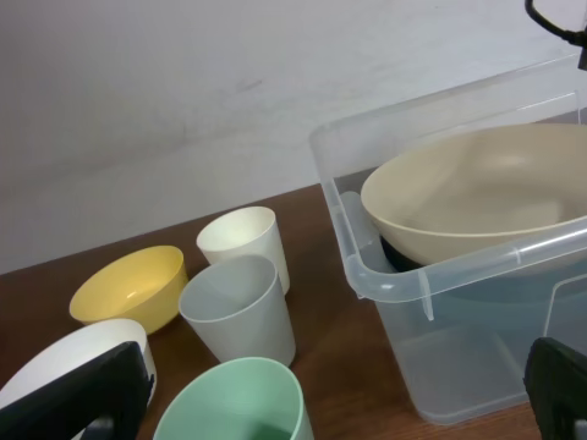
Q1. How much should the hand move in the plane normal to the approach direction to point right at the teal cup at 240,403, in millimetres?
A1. left by 59 millimetres / down by 127 millimetres

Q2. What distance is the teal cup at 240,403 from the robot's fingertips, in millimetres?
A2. 167 millimetres

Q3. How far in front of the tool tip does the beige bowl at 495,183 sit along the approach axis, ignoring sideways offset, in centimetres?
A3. 29.7 centimetres

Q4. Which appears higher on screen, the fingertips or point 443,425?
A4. the fingertips

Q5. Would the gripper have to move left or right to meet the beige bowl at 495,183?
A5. right

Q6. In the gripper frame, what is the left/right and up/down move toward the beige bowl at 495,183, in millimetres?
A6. right by 152 millimetres / down by 67 millimetres

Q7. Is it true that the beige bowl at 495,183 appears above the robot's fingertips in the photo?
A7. yes

